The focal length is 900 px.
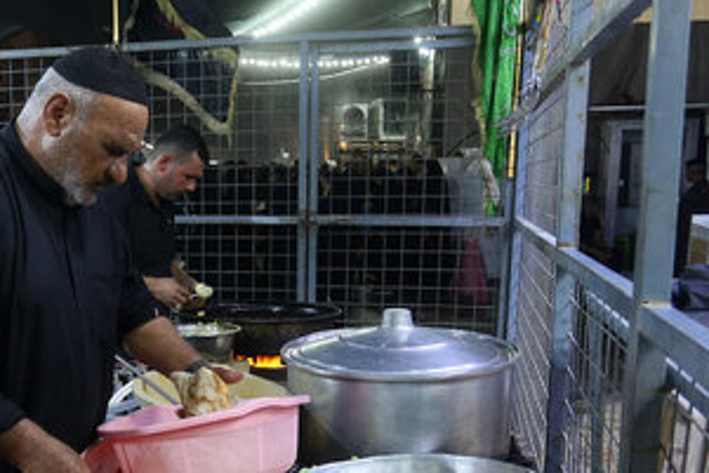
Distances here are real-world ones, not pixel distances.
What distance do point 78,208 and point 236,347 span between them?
6.77 feet

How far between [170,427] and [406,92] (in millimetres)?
4754

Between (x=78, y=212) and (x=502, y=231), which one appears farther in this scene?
(x=502, y=231)

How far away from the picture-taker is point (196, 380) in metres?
2.54

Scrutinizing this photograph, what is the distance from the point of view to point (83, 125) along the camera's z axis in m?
2.48

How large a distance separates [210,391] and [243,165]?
422 centimetres

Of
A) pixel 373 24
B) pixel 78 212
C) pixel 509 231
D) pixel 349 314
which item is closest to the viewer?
pixel 78 212

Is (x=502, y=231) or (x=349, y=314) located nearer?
(x=502, y=231)

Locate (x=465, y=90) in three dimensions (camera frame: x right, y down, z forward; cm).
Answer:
(69, -95, 654)

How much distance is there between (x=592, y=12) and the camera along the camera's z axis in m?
2.68

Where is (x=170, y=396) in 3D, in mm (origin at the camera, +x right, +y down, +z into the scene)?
(-622, 543, 3002)

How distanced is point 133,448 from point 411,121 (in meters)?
5.27

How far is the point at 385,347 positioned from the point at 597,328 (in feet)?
2.29

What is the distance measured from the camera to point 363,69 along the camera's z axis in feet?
24.1

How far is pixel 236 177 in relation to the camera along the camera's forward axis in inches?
255

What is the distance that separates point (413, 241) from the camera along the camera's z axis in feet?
20.7

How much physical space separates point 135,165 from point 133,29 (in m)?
1.42

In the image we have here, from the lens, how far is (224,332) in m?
4.27

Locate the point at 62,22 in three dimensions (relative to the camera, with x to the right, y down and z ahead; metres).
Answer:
(-3.00, -2.21, 9.27)

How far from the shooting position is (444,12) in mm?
10044

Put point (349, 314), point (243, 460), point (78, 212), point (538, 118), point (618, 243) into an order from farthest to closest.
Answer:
point (618, 243) → point (349, 314) → point (538, 118) → point (78, 212) → point (243, 460)

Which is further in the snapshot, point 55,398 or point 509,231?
point 509,231

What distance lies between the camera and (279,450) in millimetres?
2349
